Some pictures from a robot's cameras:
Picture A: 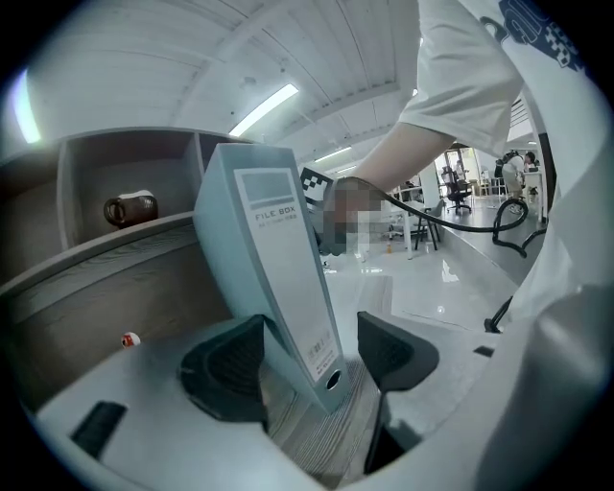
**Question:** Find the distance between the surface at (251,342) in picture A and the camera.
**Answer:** 2.6 inches

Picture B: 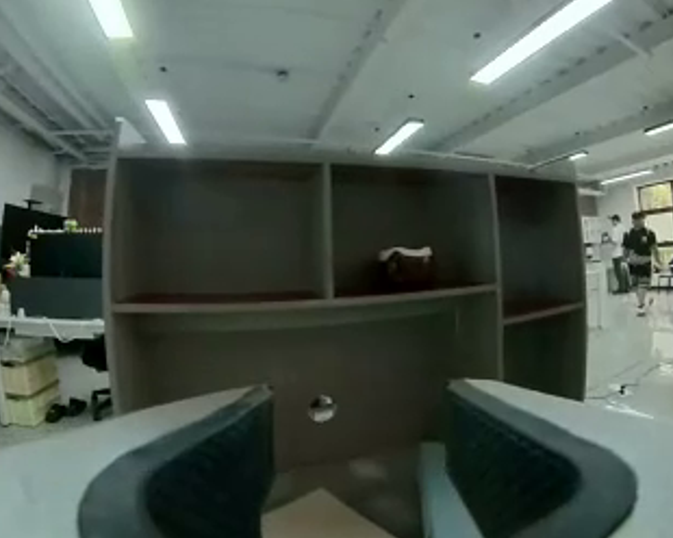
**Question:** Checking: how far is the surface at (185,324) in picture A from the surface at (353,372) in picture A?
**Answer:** 17.2 inches

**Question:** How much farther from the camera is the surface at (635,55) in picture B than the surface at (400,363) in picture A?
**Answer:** 71.7 inches

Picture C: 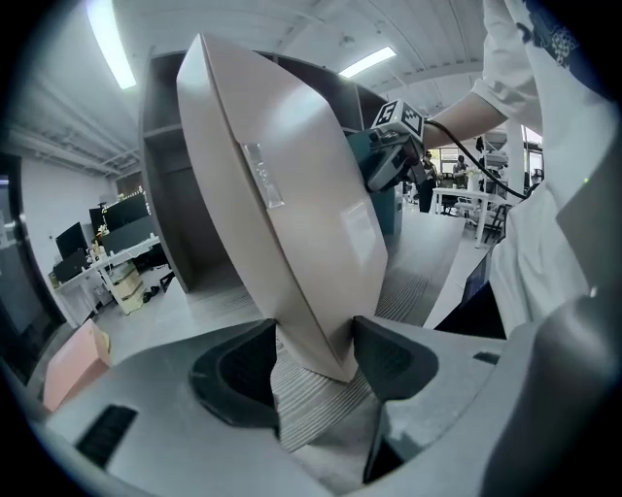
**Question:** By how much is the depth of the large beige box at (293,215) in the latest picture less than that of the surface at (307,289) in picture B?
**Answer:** 21.1 inches

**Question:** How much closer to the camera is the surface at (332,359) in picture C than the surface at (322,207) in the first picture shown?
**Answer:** 5.2 inches

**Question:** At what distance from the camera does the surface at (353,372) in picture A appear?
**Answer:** 7.7 inches

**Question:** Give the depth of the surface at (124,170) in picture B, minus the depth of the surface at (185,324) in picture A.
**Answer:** 5.5 inches

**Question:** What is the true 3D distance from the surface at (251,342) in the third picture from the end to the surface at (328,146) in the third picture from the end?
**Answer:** 196.1 inches

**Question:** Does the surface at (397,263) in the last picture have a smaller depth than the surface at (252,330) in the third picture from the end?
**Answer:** Nope

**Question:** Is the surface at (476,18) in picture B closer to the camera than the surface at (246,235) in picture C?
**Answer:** Nope

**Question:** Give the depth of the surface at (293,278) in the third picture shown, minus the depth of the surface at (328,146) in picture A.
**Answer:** -153.0 inches

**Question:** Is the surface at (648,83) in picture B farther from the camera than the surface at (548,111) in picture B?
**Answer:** Nope

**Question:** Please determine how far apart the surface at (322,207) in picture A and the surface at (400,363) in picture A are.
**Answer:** 7.9 inches

